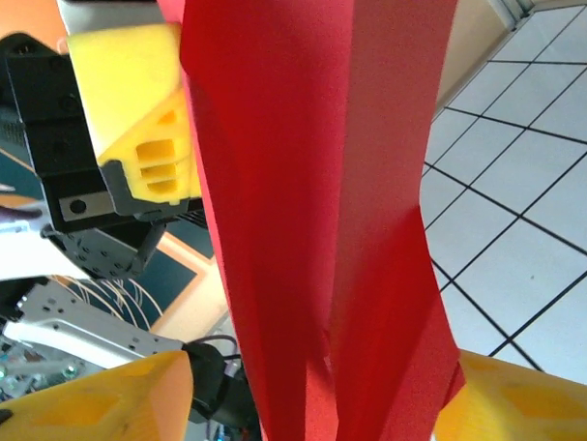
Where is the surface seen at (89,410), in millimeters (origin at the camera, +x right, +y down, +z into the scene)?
(-38, 36, 71)

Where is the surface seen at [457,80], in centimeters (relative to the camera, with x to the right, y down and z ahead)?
(29.6, -25.1, 68.3)

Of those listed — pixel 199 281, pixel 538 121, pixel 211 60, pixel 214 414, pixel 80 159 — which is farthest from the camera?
pixel 199 281

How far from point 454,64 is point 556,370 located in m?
0.604

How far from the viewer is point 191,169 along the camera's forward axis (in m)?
0.113

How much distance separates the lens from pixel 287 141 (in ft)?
0.227

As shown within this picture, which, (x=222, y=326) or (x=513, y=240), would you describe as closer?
(x=513, y=240)

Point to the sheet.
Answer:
(308, 185)

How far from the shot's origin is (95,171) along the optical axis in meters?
0.158

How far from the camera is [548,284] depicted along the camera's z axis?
33.9 centimetres

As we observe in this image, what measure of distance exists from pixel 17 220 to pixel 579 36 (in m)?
0.674

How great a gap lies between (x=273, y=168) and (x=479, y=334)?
36.6 centimetres

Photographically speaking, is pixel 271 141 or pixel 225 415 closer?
pixel 271 141

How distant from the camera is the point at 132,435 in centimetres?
6.4

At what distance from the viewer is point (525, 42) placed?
1.932 ft

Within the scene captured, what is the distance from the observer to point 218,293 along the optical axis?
0.842m

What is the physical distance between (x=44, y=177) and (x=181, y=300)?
72.3 centimetres

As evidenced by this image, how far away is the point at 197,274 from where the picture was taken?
0.813 m
